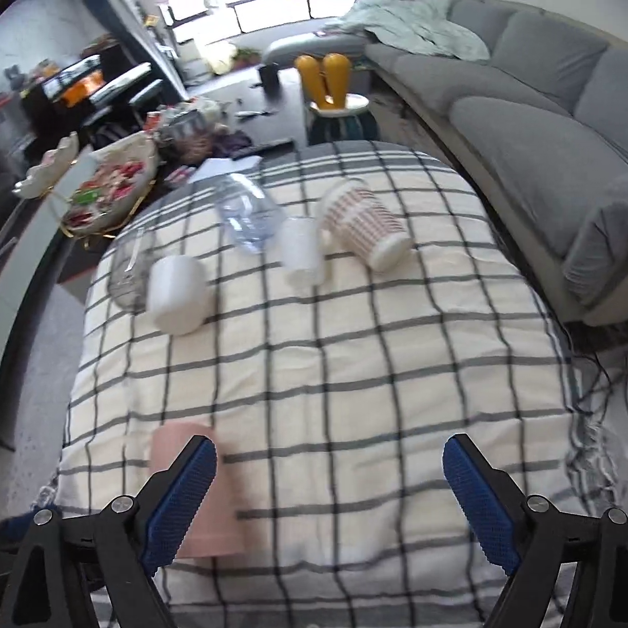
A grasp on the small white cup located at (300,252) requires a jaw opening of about four centimetres.
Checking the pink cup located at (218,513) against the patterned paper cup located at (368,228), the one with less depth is the pink cup.
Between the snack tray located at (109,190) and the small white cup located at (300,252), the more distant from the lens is the snack tray.
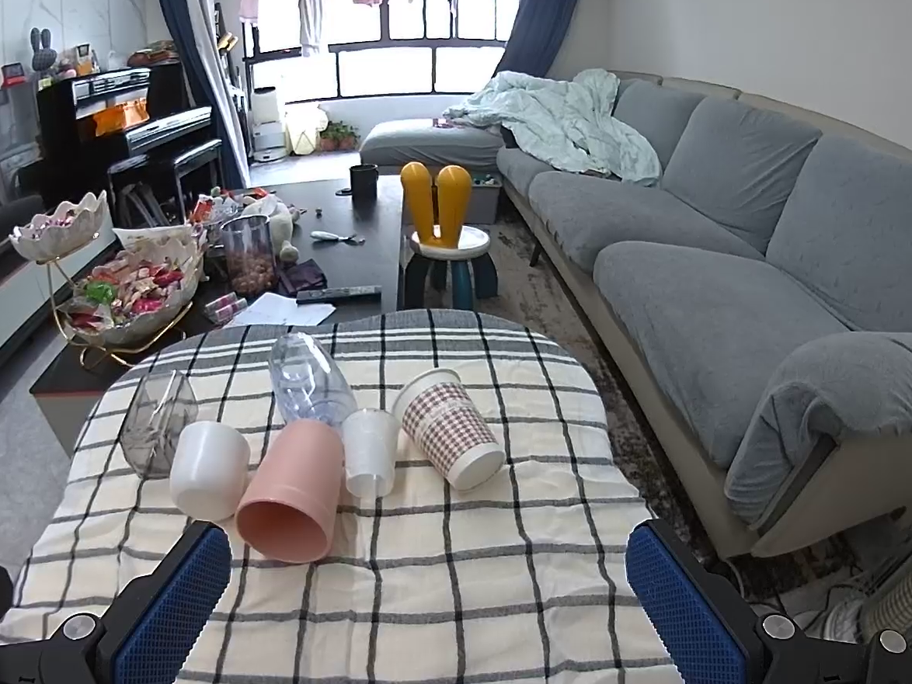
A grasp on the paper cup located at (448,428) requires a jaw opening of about six centimetres.
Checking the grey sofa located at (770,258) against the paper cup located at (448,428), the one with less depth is the paper cup.
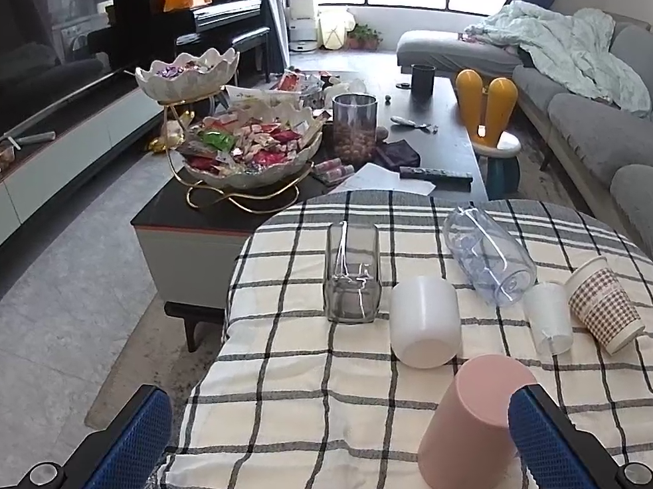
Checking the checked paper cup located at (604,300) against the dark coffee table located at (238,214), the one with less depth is the checked paper cup.
